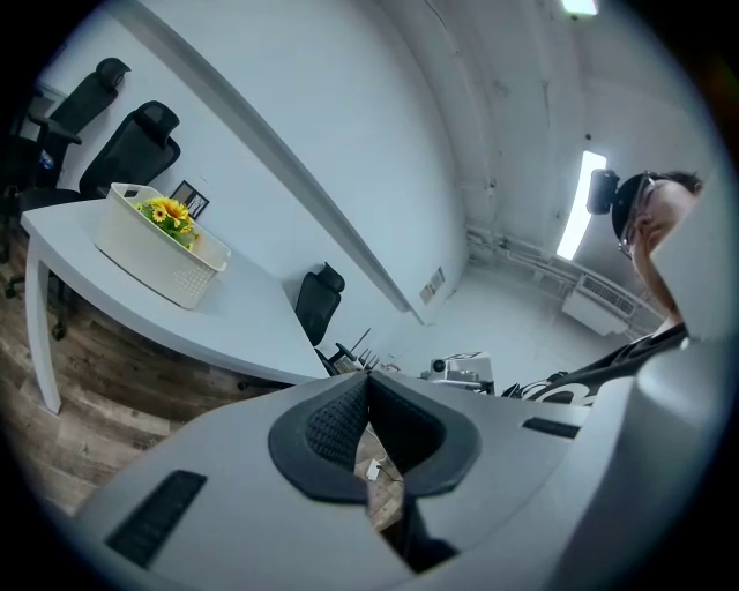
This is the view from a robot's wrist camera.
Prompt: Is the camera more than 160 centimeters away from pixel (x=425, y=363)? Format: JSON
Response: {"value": true}

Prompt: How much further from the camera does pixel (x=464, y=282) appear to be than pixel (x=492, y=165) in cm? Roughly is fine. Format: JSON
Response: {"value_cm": 147}

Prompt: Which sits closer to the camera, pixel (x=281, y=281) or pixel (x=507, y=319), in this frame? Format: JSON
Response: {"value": "pixel (x=281, y=281)"}

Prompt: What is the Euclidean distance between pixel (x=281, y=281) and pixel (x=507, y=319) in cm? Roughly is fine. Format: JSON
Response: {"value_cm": 294}

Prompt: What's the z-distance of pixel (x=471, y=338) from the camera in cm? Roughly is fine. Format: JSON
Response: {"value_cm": 233}

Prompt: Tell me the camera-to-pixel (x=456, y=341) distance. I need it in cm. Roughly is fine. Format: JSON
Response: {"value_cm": 242}

